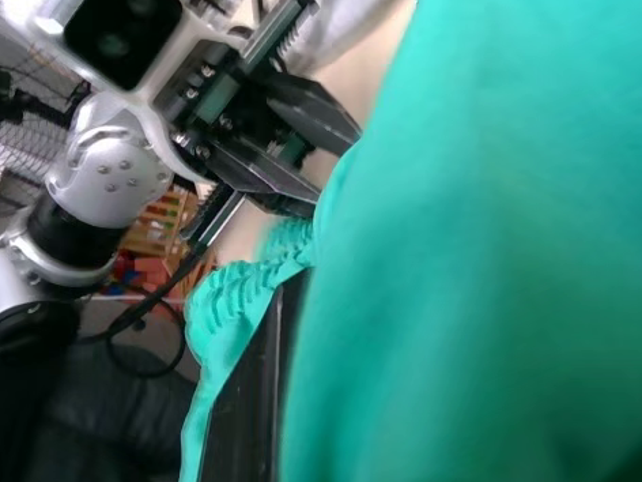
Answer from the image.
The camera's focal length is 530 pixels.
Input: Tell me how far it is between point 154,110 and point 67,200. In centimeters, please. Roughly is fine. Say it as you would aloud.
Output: Twelve centimetres
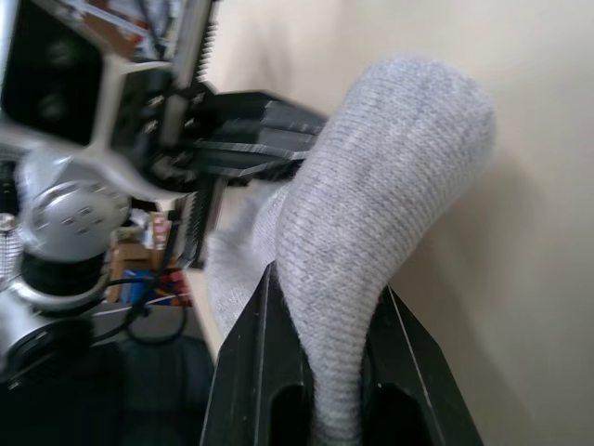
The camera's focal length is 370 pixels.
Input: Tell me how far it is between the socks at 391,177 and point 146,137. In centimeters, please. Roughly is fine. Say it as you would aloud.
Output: Eleven centimetres
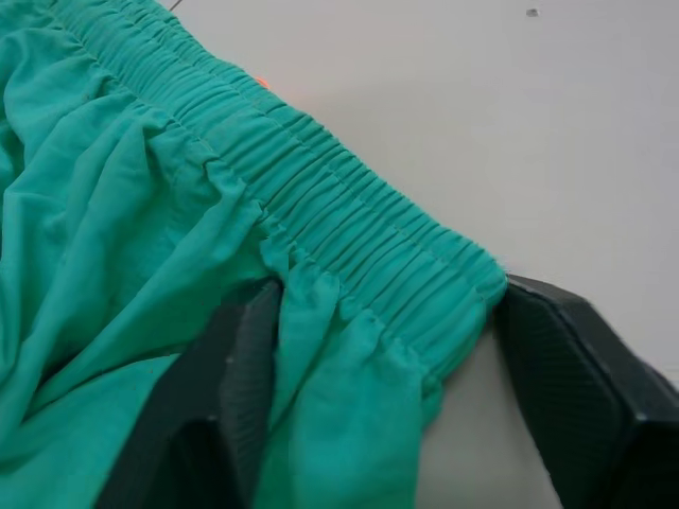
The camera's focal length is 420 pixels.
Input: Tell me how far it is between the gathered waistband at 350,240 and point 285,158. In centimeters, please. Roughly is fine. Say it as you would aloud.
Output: Two centimetres
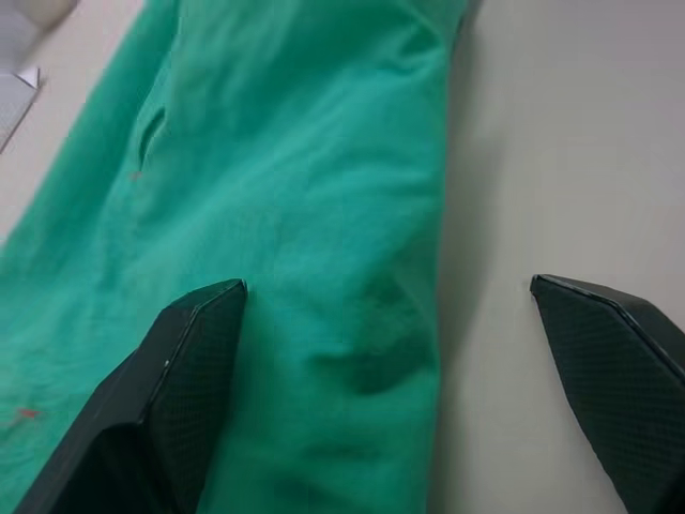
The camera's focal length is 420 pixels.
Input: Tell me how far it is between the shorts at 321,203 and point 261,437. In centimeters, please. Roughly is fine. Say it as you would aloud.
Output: Five centimetres
